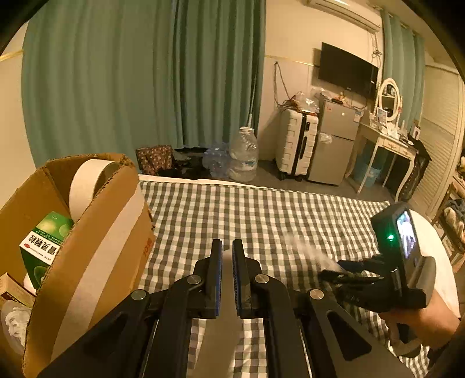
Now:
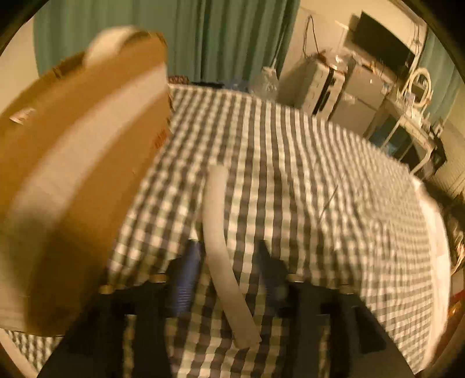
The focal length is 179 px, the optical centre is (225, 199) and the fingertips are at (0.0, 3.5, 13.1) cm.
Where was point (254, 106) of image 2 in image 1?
[228, 195]
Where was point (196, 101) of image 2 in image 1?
[175, 198]
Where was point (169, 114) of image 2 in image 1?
[152, 223]
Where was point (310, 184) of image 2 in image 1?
[284, 267]
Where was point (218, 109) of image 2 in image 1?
[195, 204]
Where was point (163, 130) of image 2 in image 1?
[148, 239]
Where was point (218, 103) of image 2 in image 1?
[195, 197]
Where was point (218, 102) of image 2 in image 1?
[194, 197]
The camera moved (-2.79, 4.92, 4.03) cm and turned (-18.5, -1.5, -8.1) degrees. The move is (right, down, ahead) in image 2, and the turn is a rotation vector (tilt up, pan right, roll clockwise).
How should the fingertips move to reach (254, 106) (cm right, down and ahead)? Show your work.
In image 1: (228, 195)
Lens distortion: too large to triangulate
Depth ≈ 28.2 cm
Right of the camera ≈ 5.1 cm
Down from the camera ≈ -16.3 cm
Offset = (right, down, depth) − fingertips = (5.1, -16.3, 28.2) − (0.0, 3.5, 13.1) = (5.1, -19.8, 15.1) cm
Would the fingertips close on that exact spot? no
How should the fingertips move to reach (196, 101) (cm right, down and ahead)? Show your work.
In image 1: (175, 198)
Lens distortion: too large to triangulate
Depth ≈ 27.2 cm
Right of the camera ≈ -4.9 cm
Down from the camera ≈ -16.7 cm
Offset = (right, down, depth) − fingertips = (-4.9, -16.7, 27.2) − (0.0, 3.5, 13.1) = (-4.9, -20.2, 14.1) cm
Would the fingertips close on that exact spot? no
